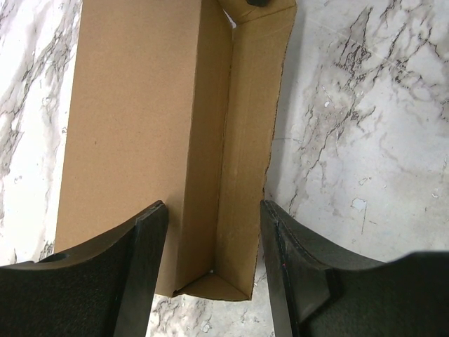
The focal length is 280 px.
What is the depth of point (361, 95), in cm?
16.3
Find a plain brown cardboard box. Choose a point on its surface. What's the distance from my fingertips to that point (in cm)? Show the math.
Where the fingertips would meet: pixel (213, 206), depth: about 14.9 cm
Plain brown cardboard box: pixel (175, 94), depth: about 15.2 cm
Forward = object depth - fingertip depth = 15.2 - 14.9 = 0.3 cm
Right of the fingertips: about -2.1 cm
Down from the fingertips: about -6.2 cm
Distance = sqrt(forward^2 + right^2 + down^2) = sqrt(0.3^2 + (-2.1)^2 + (-6.2)^2) = 6.6 cm
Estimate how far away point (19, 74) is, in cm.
29.2
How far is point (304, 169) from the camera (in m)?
0.173
